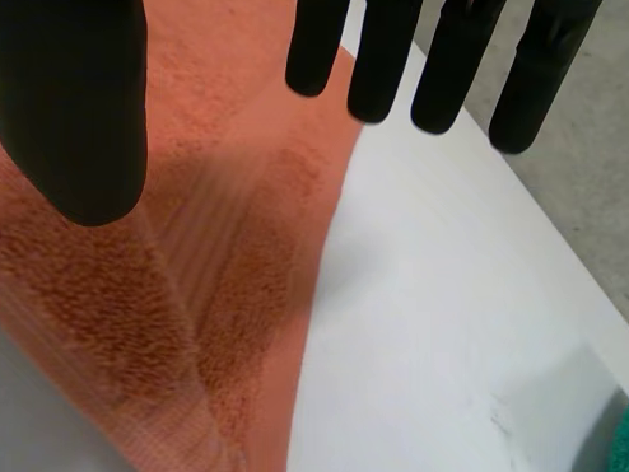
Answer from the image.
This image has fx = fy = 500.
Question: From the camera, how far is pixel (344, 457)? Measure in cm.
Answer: 20.9 centimeters from the camera.

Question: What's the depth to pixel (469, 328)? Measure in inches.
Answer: About 12.2 inches from the camera.

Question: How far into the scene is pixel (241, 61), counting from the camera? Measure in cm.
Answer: 28.7 centimeters from the camera.

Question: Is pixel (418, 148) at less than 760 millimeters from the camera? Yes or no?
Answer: yes

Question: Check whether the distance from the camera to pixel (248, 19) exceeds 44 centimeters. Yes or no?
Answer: no

